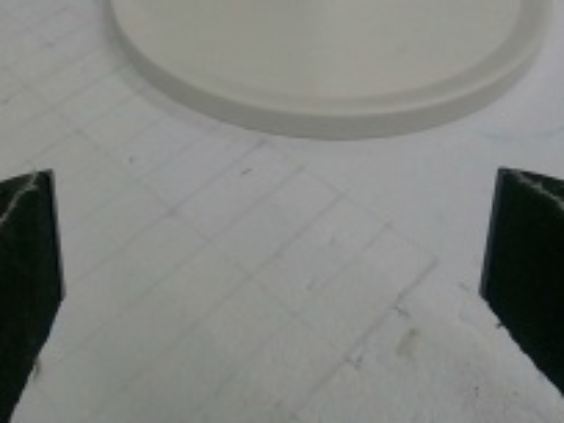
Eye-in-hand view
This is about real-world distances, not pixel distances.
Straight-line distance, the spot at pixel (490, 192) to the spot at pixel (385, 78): 6.0 centimetres.
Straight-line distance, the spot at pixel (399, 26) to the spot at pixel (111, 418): 19.7 centimetres.
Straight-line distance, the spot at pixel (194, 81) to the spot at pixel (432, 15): 11.1 centimetres.
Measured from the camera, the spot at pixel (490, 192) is 22.2 centimetres away.
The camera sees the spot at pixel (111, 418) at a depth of 16.5 centimetres.
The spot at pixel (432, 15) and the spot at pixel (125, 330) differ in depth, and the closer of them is the spot at pixel (125, 330).
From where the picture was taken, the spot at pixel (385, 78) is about 24.4 centimetres away.
